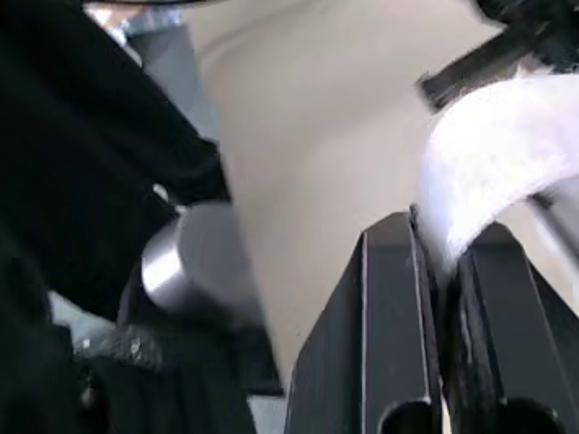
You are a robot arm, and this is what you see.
Quick one: how much further out is the point at (206,284) than the point at (348,301), in inches? No need to be exact. Tell me briefly. Answer: Close to 14 inches.
Let me know how far beyond the point at (377,270) the point at (232,74) sits along the viewing direction. (in inches) No need to be exact. Tell me briefly. Answer: The point at (232,74) sits 10 inches further back.
So how far is the point at (535,35) from the point at (348,301), in inches? No need to be exact. Tell me briefly. Answer: Approximately 6 inches.
Could you estimate how far the point at (535,35) is from the camera, in inches? No need to be exact. Tell me briefly. Answer: 8 inches.
Depth to the point at (291,240), please. (in inches) No need to be exact. Tell me briefly. Answer: Its depth is about 11 inches.
How far apart, point to point, are the point at (232,74) and the point at (377,270), in inches? No need to be exact. Tell me briefly. Answer: Around 11 inches, point to point.
camera to the point at (449,276) distance pls
(in inches) No need to be exact. Tell me briefly. Answer: About 3 inches from the camera.
